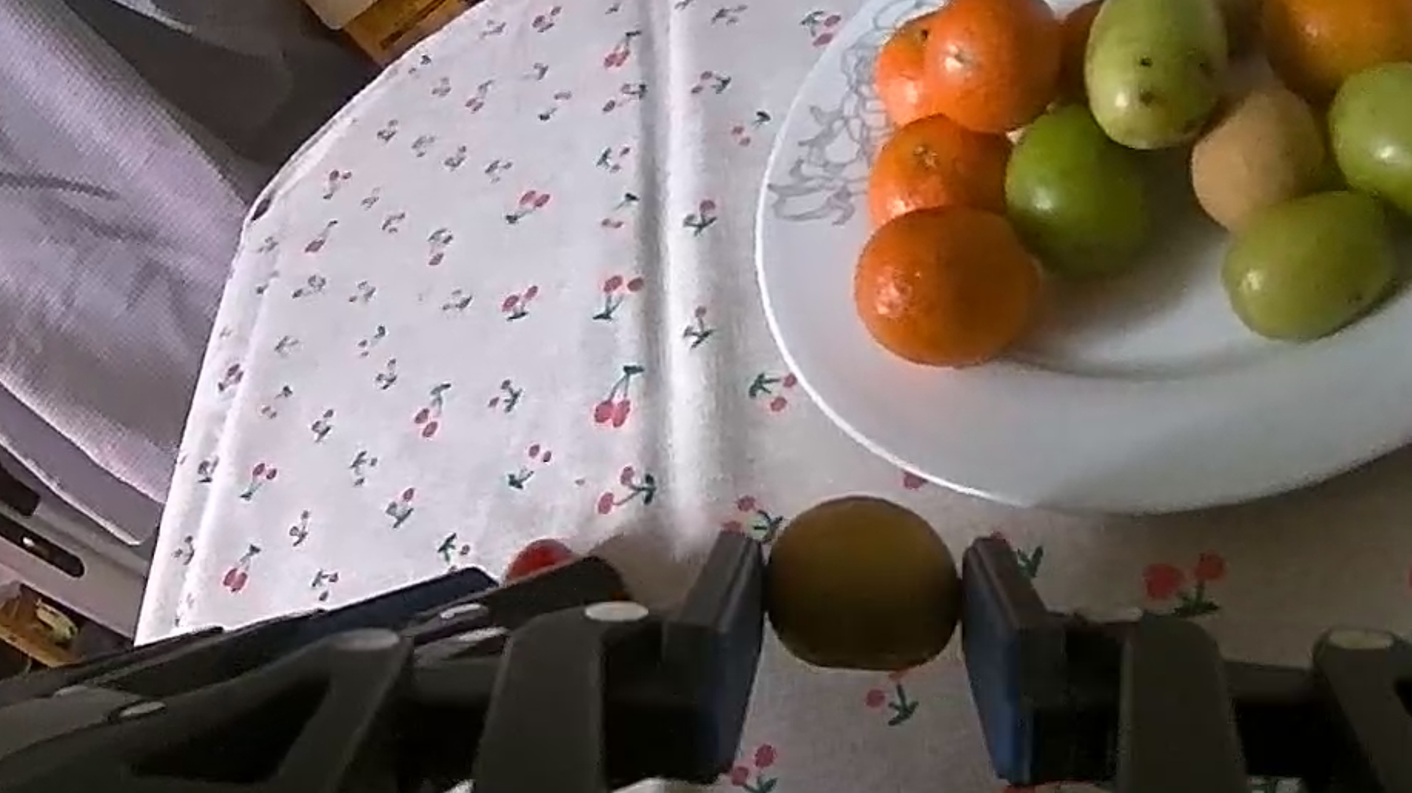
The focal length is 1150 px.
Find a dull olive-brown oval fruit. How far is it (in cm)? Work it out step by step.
Position in the image: (866, 588)
Opposite edges: (863, 498), (863, 669)
Span in pixels = 669 - 498 = 171 px
Real span: about 2.1 cm
Depth = focal length * real span / span in pixels = 1150 * 2.1 / 171 = 14.1 cm
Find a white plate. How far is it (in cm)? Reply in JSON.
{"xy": [1140, 394], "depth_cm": 19.3}
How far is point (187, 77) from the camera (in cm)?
56.1
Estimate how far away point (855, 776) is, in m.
0.18
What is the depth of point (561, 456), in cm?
27.6
